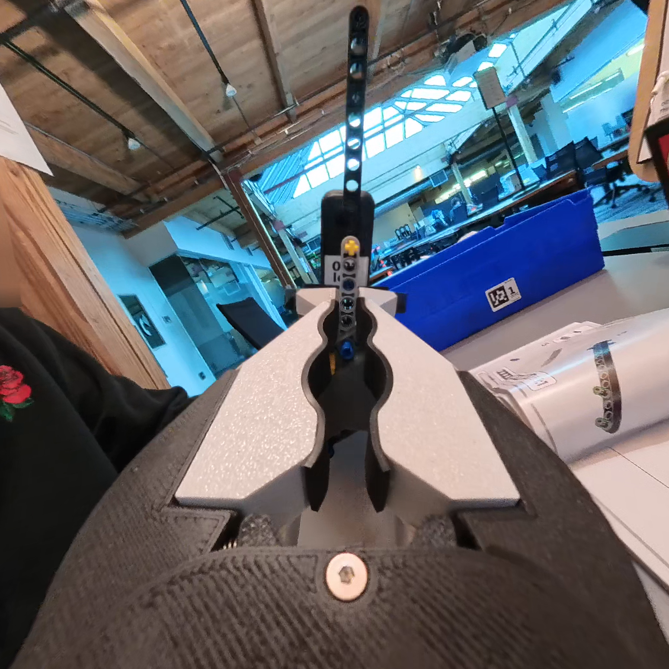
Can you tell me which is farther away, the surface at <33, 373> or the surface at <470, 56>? surface at <470, 56>
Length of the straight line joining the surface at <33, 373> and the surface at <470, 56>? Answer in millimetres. 5897
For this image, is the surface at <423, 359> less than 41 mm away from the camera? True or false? false
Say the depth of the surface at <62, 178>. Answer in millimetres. 4062
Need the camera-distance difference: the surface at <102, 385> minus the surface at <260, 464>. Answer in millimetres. 312
